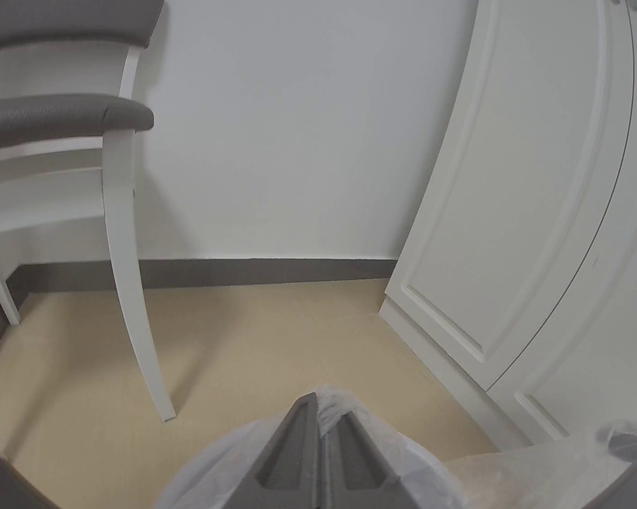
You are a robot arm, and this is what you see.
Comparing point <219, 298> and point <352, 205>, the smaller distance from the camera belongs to point <219, 298>.
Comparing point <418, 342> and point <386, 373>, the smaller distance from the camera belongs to point <386, 373>.
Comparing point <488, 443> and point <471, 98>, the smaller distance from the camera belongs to point <488, 443>.
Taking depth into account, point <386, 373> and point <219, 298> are 49 cm apart.
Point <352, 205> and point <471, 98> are 46 cm apart.
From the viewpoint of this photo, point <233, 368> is 43 cm away.
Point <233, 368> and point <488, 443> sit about 61 cm from each other.
